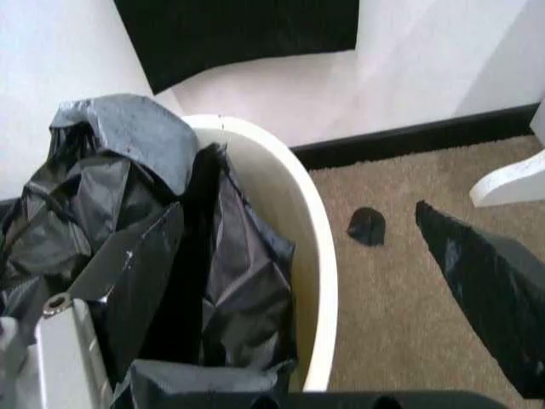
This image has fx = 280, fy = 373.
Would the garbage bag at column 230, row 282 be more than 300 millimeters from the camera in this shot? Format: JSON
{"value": false}

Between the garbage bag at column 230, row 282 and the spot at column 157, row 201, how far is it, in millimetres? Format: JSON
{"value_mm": 101}

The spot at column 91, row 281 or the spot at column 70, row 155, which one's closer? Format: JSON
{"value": "spot at column 91, row 281"}

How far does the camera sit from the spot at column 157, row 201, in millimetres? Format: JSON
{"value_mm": 238}

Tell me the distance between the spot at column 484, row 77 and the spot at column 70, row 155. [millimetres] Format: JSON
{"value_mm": 603}

